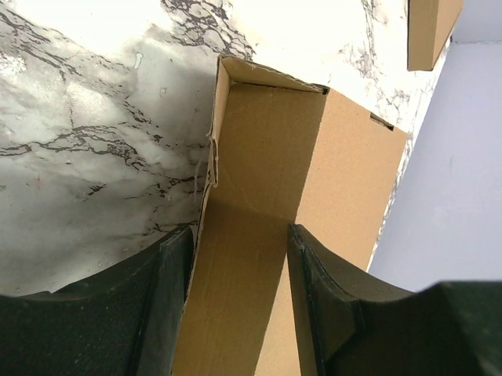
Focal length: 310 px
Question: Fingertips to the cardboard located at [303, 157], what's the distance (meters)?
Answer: approx. 0.047 metres

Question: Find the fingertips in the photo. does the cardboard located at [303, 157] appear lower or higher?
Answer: higher

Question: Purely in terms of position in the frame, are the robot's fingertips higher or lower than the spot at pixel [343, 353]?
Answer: higher

